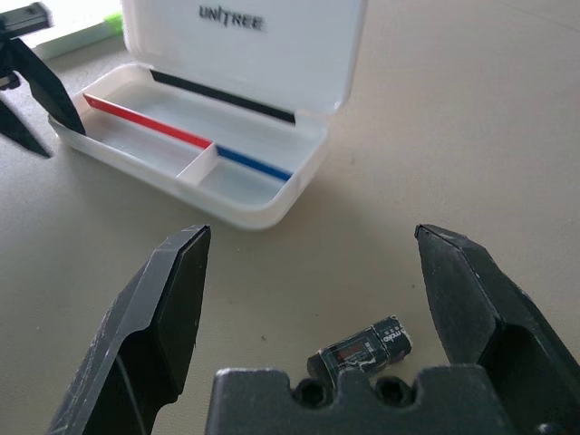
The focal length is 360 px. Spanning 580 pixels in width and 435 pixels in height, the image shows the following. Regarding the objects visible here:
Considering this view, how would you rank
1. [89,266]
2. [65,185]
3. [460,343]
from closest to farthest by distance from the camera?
[460,343] → [89,266] → [65,185]

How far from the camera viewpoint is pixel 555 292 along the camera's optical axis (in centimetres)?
17.0

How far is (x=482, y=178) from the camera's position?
0.220 metres

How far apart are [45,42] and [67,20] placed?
0.070 meters

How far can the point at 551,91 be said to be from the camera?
10.98 inches

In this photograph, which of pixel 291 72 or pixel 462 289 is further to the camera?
pixel 291 72

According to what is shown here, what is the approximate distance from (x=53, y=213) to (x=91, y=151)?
0.051 m

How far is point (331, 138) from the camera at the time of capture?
0.825 ft

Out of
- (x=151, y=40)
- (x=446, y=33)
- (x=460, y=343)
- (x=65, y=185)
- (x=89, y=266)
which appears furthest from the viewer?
(x=446, y=33)

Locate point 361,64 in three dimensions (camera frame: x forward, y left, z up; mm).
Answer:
(316, -70, 138)

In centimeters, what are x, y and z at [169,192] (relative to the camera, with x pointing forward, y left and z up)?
(21.2, 6.7, 1.6)

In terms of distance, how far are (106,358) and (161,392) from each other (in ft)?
0.074

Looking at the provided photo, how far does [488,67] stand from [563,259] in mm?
201

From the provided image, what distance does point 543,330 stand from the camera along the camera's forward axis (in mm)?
71

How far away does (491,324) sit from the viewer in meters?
0.076

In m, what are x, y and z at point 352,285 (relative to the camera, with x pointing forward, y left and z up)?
(0.176, -0.035, -0.033)

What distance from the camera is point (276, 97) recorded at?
230 millimetres

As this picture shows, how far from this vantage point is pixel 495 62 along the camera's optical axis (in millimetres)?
311

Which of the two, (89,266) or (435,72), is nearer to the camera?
(89,266)

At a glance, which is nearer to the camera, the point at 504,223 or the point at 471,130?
the point at 504,223

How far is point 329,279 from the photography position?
0.179m

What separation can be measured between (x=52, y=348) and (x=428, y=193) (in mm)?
213

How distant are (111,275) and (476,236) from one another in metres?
0.196
